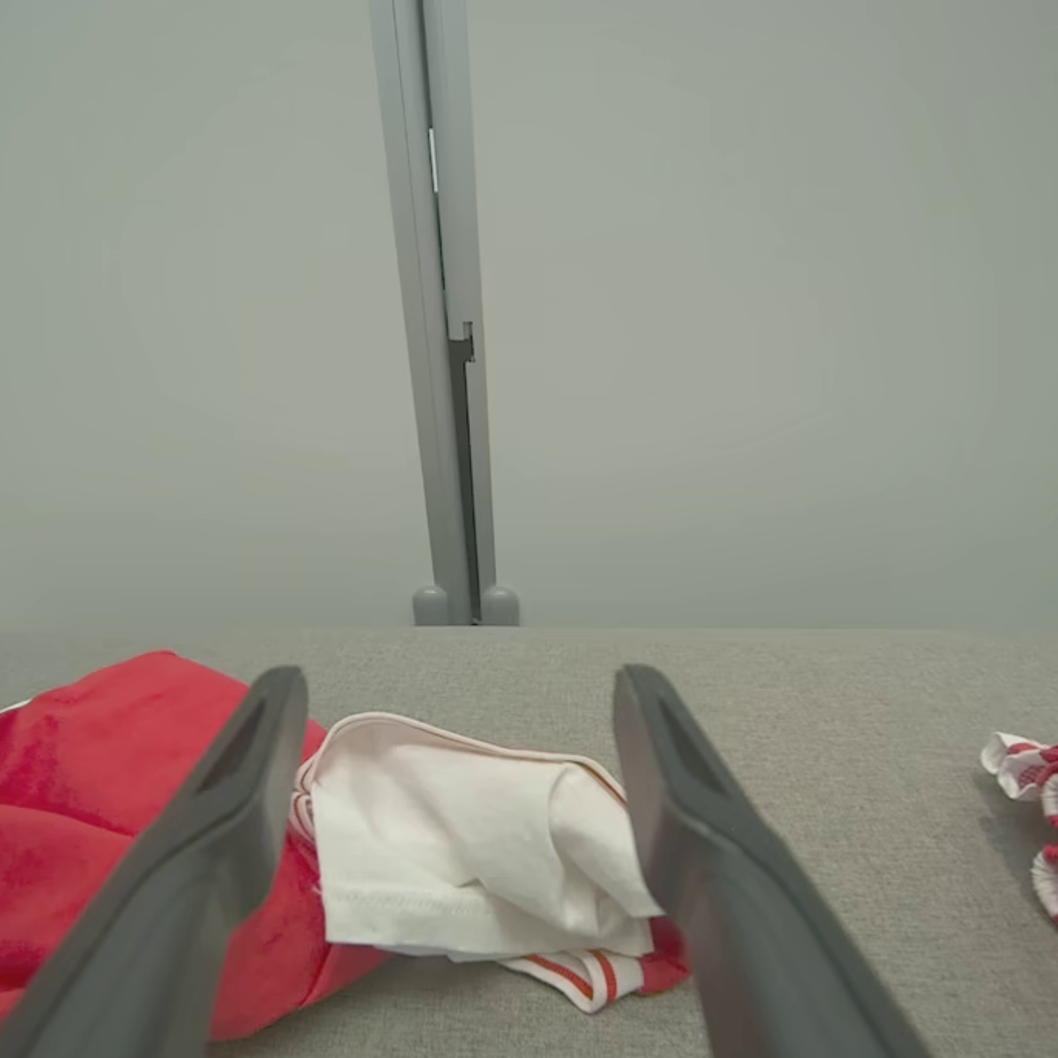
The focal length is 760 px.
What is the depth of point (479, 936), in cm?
23.2
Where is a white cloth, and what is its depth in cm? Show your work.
Position in the image: (470, 831)
Edge pixels: (448, 957), (504, 749)
Apparent size = sqrt((504 - 448)^2 + (957 - 749)^2) = 215 px
True size: about 6.3 cm
Depth = focal length * true size / apparent size = 760 * 6.3 / 215 = 22.3 cm
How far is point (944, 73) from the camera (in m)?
0.530
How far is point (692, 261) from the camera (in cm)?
62.1
